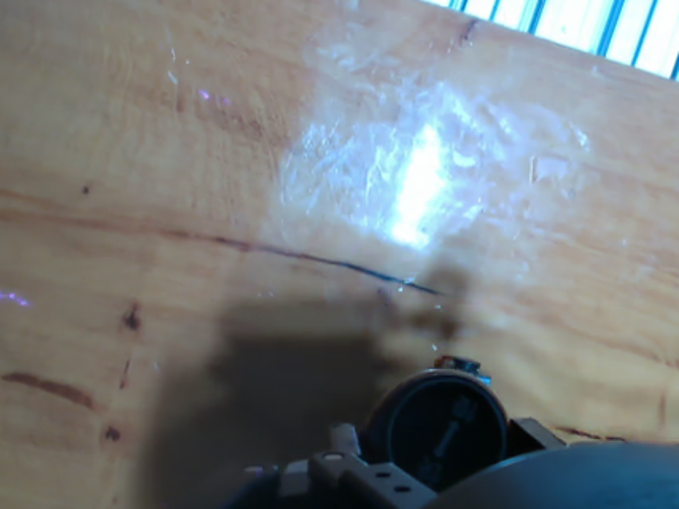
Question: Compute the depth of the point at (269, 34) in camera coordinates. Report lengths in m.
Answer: Roughly 0.450m.

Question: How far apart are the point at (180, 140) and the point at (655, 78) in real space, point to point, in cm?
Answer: Roughly 29.4cm.

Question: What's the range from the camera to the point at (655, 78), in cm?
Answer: Roughly 45.0cm.

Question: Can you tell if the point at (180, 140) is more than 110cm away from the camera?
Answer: No.

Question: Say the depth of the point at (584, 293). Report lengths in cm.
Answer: Roughly 45.2cm.

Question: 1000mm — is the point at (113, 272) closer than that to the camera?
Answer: Yes.

